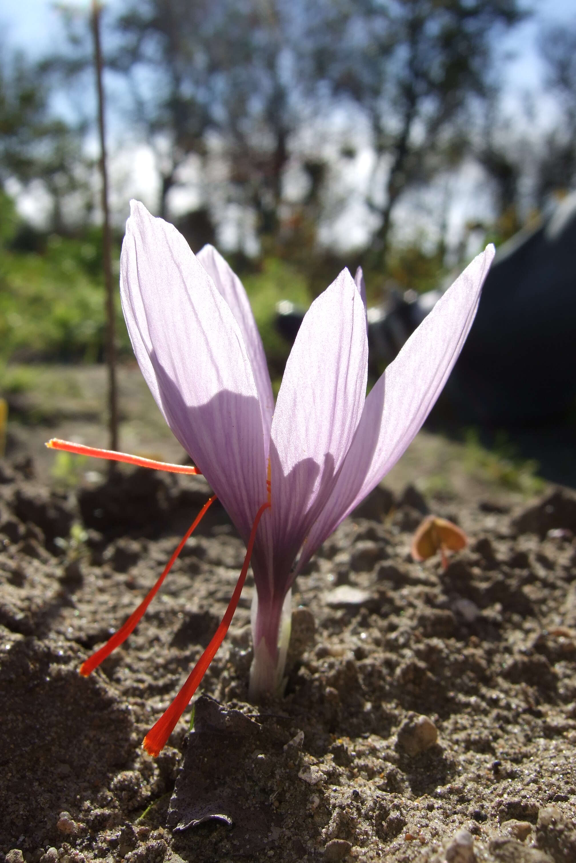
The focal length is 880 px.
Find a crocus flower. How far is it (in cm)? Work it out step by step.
Location: (286, 435)
Edge pixels: (213, 249), (277, 689)
Apparent size = sqrt((277 - 213)**2 + (689 - 249)**2) = 445 px
Real size ~ 5.2 cm
Depth = focal length * real size / apparent size = 880 * 5.2 / 445 = 10.3 cm
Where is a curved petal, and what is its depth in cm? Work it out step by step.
Location: (195, 362)
Edge pixels: (133, 204), (247, 538)
Apparent size = sqrt((247 - 133)**2 + (538 - 204)**2) = 353 px
Real size ~ 4.0 cm
Depth = focal length * real size / apparent size = 880 * 4.0 / 353 = 10.0 cm
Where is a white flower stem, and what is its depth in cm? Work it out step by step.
Location: (269, 653)
Edge pixels: (261, 697), (289, 590)
Apparent size = sqrt((289 - 261)**2 + (697 - 590)**2) = 111 px
Real size ~ 1.5 cm
Depth = focal length * real size / apparent size = 880 * 1.5 / 111 = 11.9 cm
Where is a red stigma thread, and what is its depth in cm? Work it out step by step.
Location: (202, 663)
Edge pixels: (154, 756), (269, 502)
Apparent size = sqrt((269 - 154)**2 + (756 - 502)**2) = 279 px
Real size ~ 3.2 cm
Depth = focal length * real size / apparent size = 880 * 3.2 / 279 = 10.1 cm
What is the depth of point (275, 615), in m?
0.117
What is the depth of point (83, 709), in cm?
12.5
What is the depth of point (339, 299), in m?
0.099
